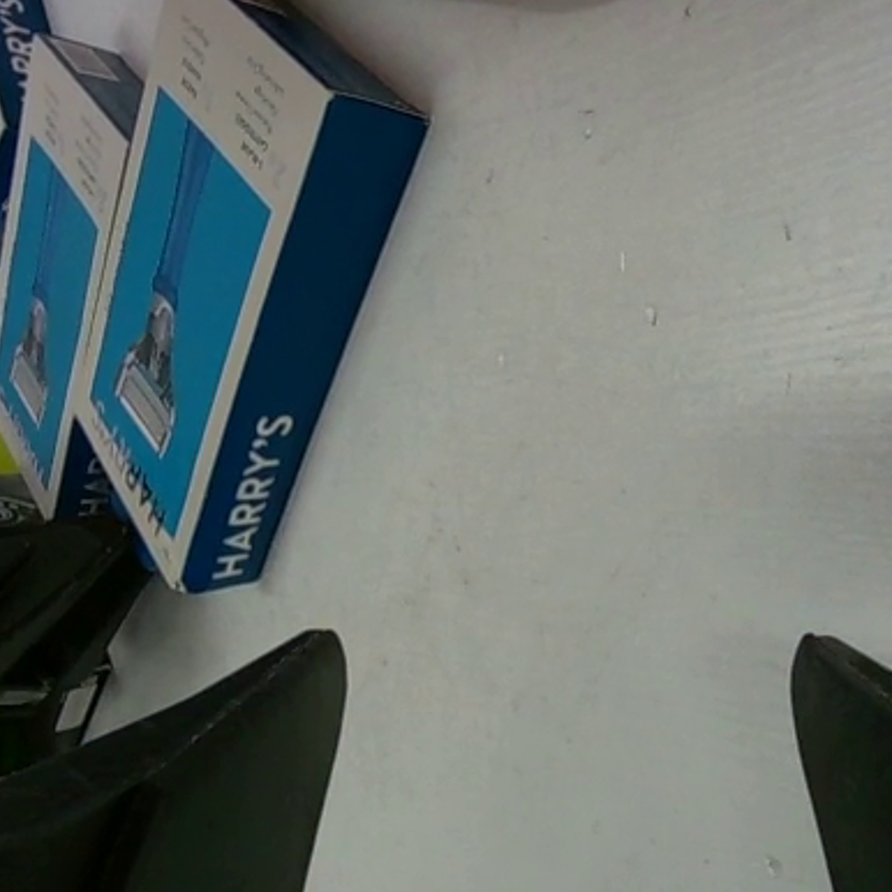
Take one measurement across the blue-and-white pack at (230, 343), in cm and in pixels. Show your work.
True span ≈ 19.7 cm
Endpoints: (175, 585), (305, 19)
Span in the image = √((305 - 175)² + (585 - 19)²) = 581 px
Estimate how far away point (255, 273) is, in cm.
27.6
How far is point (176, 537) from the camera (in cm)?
32.9
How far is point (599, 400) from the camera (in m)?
0.230
